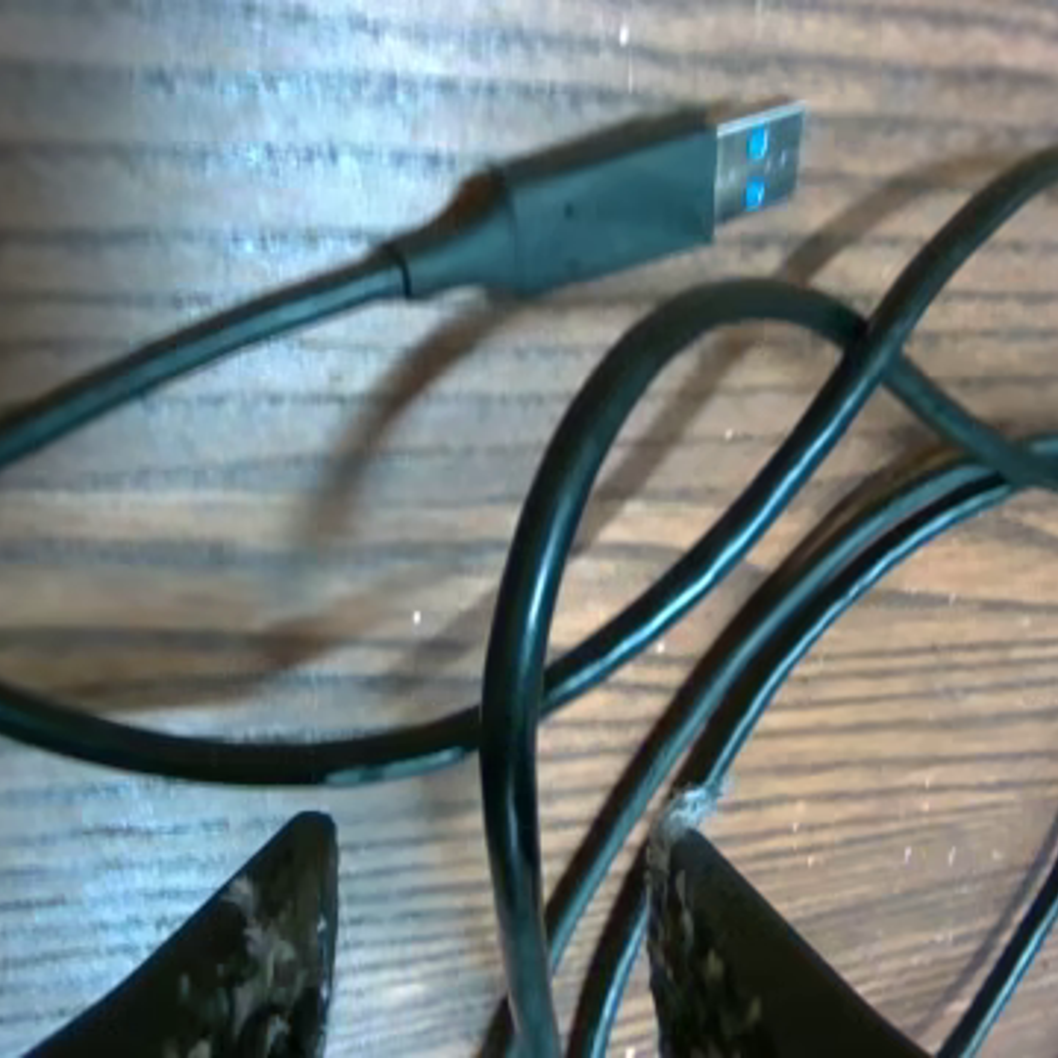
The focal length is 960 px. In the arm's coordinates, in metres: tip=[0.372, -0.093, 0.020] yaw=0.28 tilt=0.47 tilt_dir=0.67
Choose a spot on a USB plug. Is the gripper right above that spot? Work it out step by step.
USB plug: pixel (612, 201)
Where the gripper would land: (405, 742)
Offset right in the picture ~ 0.020 m
Offset up in the picture ~ 0.064 m
Picture right, in the arm's axes = (cos(yaw), sin(yaw)) = (cos(0.28), sin(0.28)) = (0.961, 0.276)
Picture up, in the arm's axes = (-sin(yaw), cos(yaw)) = (-0.276, 0.961)
Move = offset right * picture right + offset up * picture up = 0.020 * (0.961, 0.276) + 0.064 * (-0.276, 0.961) = (0.002, 0.067) m
New position = tip + move = (0.372, -0.093) + (0.002, 0.067) = (0.374, -0.026) m
Length of the move = sqrt(0.002**2 + 0.067**2) = 0.067 m
Lined up (within 0.02 m)? 0.067 >= 0.02, so no
